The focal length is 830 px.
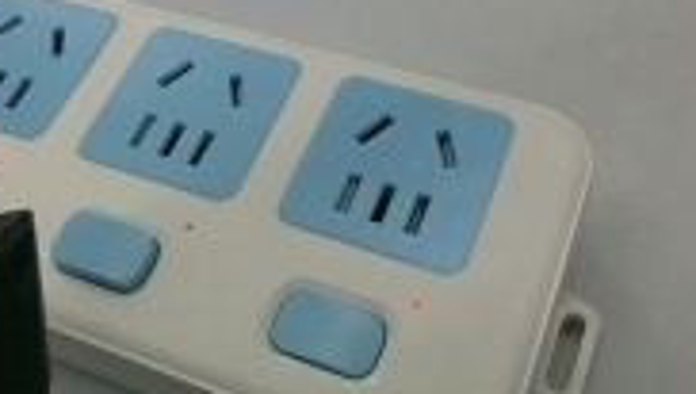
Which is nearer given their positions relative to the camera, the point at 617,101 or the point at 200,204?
the point at 200,204

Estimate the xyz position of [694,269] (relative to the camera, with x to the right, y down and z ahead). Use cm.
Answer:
(7.0, 1.5, 16.9)

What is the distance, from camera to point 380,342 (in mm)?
137

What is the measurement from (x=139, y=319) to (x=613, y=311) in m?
0.091

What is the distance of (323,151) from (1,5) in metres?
0.083

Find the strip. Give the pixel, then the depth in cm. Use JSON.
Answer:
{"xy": [166, 170], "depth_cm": 15.5}

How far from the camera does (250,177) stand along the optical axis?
15.3 centimetres

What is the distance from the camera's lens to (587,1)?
0.206 metres

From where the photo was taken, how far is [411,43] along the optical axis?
204 millimetres

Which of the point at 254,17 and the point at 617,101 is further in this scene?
the point at 254,17

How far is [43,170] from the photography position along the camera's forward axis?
15.7 centimetres

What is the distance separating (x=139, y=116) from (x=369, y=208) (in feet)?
0.163

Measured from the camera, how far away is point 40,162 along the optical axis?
15.8 cm

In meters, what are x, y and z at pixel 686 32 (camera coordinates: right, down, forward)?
(0.080, -0.039, 0.199)

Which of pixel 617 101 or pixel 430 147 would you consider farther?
pixel 617 101

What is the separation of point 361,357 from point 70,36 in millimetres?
93

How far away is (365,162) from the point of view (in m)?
0.153

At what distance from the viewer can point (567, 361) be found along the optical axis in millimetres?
159
